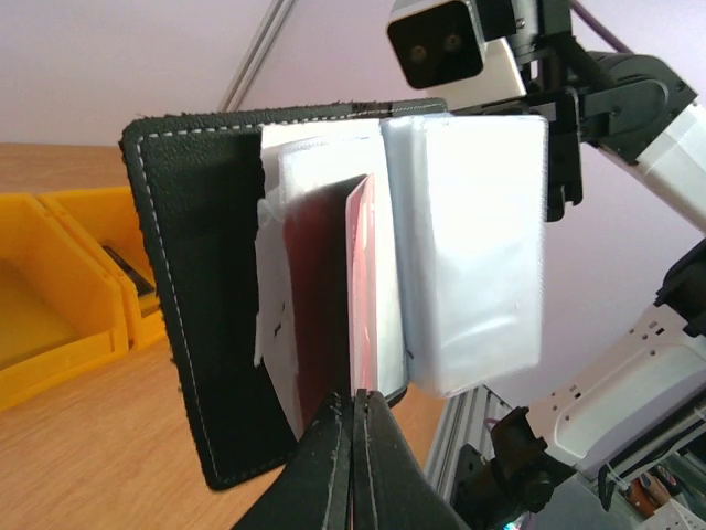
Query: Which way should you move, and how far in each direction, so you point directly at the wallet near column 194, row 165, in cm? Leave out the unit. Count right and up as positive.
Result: (-4.5, 4.4)
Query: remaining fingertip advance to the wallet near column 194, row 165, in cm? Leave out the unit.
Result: 4.8
